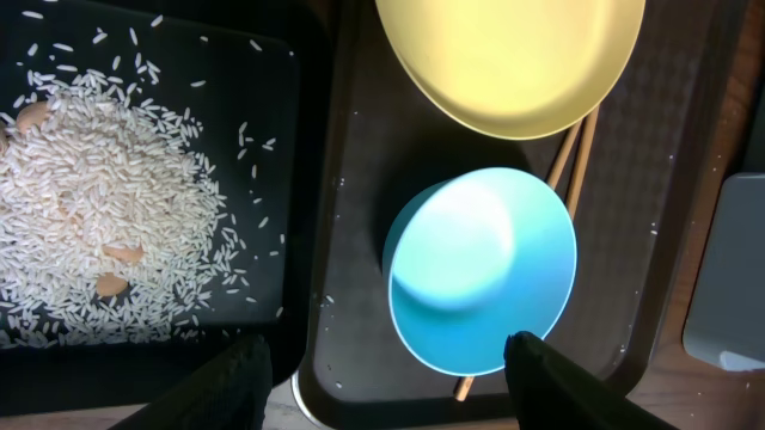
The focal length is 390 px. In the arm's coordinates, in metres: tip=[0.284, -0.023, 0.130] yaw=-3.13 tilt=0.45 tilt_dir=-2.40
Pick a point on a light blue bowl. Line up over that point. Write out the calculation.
Light blue bowl: pixel (479, 255)
Going straight down, the gripper lands at: (307, 245)
Gap right in the image ≈ 0.117 m
Gap up in the image ≈ -0.018 m
Image right, in the arm's axes = (cos(yaw), sin(yaw)) = (cos(-3.13), sin(-3.13)) = (-1.000, -0.012)
Image up, in the arm's axes = (-sin(yaw), cos(yaw)) = (0.012, -1.000)
Move = gap right * image right + gap up * image up = 0.117 * (-1.000, -0.012) + (-0.018) * (0.012, -1.000) = (-0.117, 0.017) m
New position = tip + move = (0.284, -0.023) + (-0.117, 0.017) = (0.167, -0.006) m
Length of the move = sqrt((-0.117)^2 + 0.017^2) = 0.118 m
Lined up to begin with (within 0.02 m)? 0.118 >= 0.02, so no
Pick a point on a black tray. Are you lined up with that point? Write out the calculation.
Black tray: pixel (80, 376)
Going straight down, the gripper lands at: (307, 245)
Gap right in the image ≈ -0.108 m
Gap up in the image ≈ -0.059 m
Image right, in the arm's axes = (cos(yaw), sin(yaw)) = (cos(-3.13), sin(-3.13)) = (-1.000, -0.012)
Image up, in the arm's axes = (-sin(yaw), cos(yaw)) = (0.012, -1.000)
Move = gap right * image right + gap up * image up = -0.108 * (-1.000, -0.012) + (-0.059) * (0.012, -1.000) = (0.107, 0.060) m
New position = tip + move = (0.284, -0.023) + (0.107, 0.060) = (0.391, 0.037) m
Length of the move = sqrt(0.107^2 + 0.060^2) = 0.123 m
Lined up (within 0.02 m)? 0.123 >= 0.02, so no
